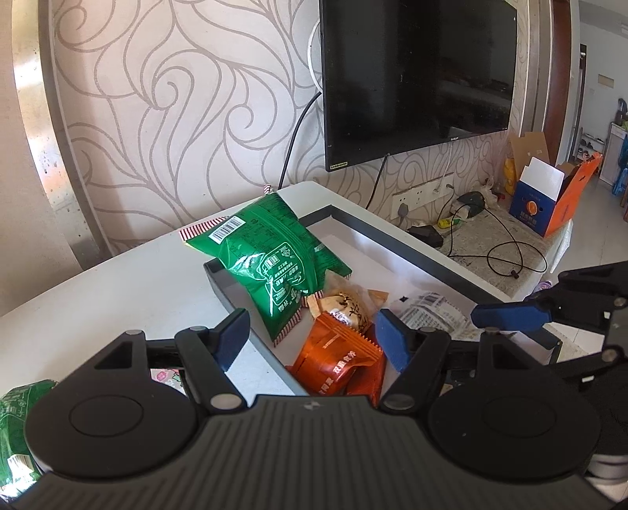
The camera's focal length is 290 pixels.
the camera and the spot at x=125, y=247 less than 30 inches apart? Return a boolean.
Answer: true
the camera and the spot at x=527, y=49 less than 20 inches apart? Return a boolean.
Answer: false
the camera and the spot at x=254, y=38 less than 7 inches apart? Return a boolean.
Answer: false
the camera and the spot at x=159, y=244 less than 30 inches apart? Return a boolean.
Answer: true
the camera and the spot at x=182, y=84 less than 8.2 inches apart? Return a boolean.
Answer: false
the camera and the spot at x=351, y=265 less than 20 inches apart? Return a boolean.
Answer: true
